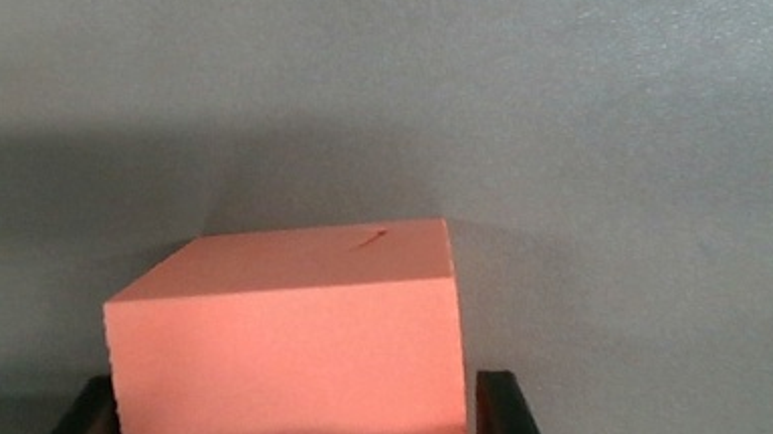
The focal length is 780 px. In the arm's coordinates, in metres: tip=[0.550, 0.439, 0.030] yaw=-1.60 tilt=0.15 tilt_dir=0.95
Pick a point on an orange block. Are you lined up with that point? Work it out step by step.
Orange block: pixel (289, 420)
Where the gripper would land: (302, 402)
Gap right in the picture ≈ 0.004 m
Gap up in the picture ≈ 0.009 m (measured in the arm's xy plane; from this camera angle, the point appears below the landing spot)
Picture right, in the arm's axes = (cos(yaw), sin(yaw)) = (cos(-1.60), sin(-1.60)) = (-0.029, -1.000)
Picture up, in the arm's axes = (-sin(yaw), cos(yaw)) = (1.000, -0.029)
Move = gap right * picture right + gap up * picture up = 0.004 * (-0.029, -1.000) + 0.009 * (1.000, -0.029) = (0.009, -0.004) m
New position = tip + move = (0.550, 0.439) + (0.009, -0.004) = (0.559, 0.435) m
Length of the move = sqrt(0.009^2 + (-0.004)^2) = 0.010 m
Lined up (within 0.02 m)? 0.010 < 0.02, so yes
